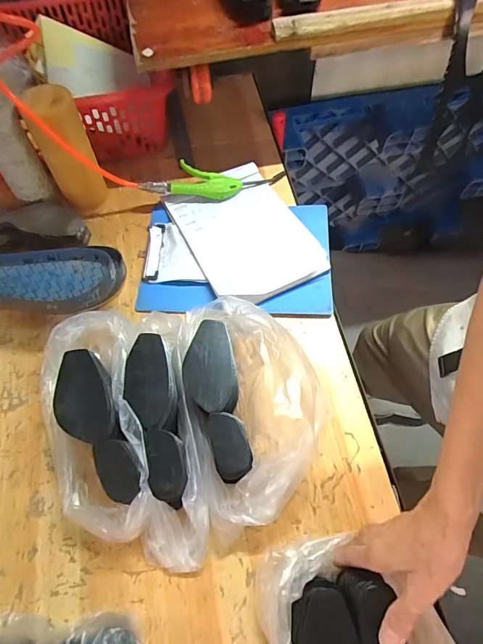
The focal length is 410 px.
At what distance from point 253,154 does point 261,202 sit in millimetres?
187

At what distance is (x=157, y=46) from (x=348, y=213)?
42.72 inches

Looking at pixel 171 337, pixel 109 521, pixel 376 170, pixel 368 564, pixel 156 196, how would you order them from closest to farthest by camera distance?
1. pixel 368 564
2. pixel 109 521
3. pixel 171 337
4. pixel 156 196
5. pixel 376 170

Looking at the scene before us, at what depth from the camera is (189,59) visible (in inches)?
25.13

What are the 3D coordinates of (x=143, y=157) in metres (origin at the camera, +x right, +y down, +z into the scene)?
(-0.196, -0.327, 0.818)

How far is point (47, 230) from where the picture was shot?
0.68 meters

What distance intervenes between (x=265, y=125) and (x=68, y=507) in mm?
804

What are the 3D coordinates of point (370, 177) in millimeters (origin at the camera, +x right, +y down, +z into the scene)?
(448, -501, 1423)

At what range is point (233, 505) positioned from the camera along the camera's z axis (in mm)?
511

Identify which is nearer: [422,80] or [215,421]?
[215,421]

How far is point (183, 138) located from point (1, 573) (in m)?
0.75

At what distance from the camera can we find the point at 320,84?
111.7cm

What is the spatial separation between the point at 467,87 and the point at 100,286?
75.2 centimetres

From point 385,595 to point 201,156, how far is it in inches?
31.51

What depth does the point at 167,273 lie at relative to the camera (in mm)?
688

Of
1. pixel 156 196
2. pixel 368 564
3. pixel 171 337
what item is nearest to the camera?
pixel 368 564

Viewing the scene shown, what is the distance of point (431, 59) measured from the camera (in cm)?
110.5

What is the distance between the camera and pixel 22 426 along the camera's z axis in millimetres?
578

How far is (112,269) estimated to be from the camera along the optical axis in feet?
2.04

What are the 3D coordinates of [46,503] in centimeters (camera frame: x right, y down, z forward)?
(-25.2, 23.6, 53.3)

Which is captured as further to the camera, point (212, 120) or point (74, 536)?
point (212, 120)

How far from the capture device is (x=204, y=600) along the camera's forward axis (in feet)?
1.60

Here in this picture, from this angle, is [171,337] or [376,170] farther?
[376,170]
